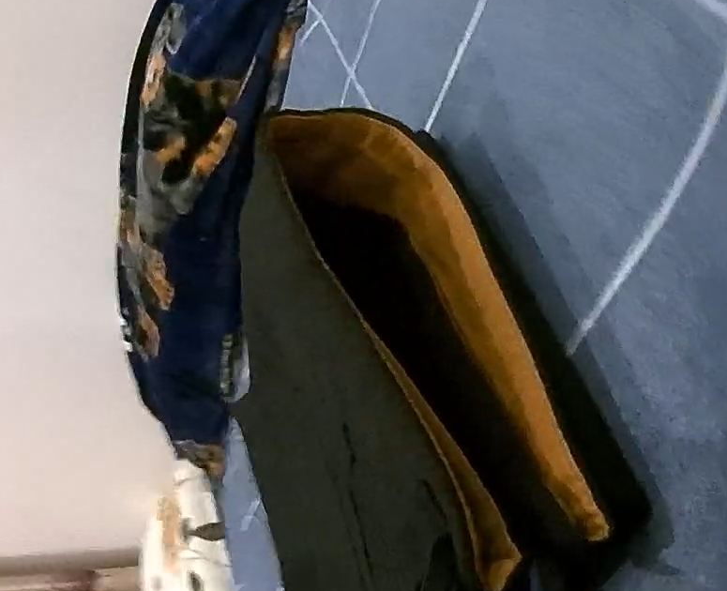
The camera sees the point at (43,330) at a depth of 81.8cm.
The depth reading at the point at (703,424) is 9.9cm.
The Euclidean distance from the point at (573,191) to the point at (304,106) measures 32.7cm.
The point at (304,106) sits 43.0cm from the camera.
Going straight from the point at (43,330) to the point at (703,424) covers 92.2cm.
